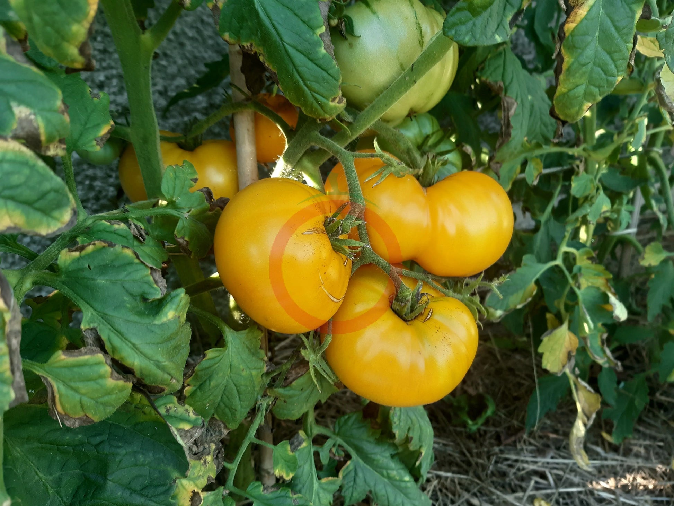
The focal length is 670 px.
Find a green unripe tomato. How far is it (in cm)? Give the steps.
Location: (104, 152)
Endpoints: (83, 159), (123, 146)
Apparent size = √((123 − 83)² + (159 − 146)²) = 42 px
Real size ≈ 2.7 cm
Depth = focal length × real size / apparent size = 670 × 2.7 / 42 = 43.1 cm
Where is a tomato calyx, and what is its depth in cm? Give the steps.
Location: (342, 230)
Endpoints: (337, 209), (352, 259)
Apparent size = √((352 − 337)² + (259 − 209)²) = 52 px
Real size ≈ 2.7 cm
Depth = focal length × real size / apparent size = 670 × 2.7 / 52 = 34.8 cm
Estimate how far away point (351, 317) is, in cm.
37.0
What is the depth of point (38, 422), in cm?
33.0
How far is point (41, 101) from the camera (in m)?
0.26
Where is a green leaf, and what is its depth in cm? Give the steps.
Location: (129, 311)
Endpoints: (74, 249), (181, 384)
Apparent size = √((181 − 74)² + (384 − 249)²) = 172 px
Real size ≈ 7.8 cm
Depth = focal length × real size / apparent size = 670 × 7.8 / 172 = 30.4 cm
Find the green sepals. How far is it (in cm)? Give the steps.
Location: (317, 357)
Endpoints: (310, 332), (321, 391)
Apparent size = √((321 − 310)² + (391 − 332)²) = 60 px
Real size ≈ 3.3 cm
Depth = focal length × real size / apparent size = 670 × 3.3 / 60 = 36.9 cm
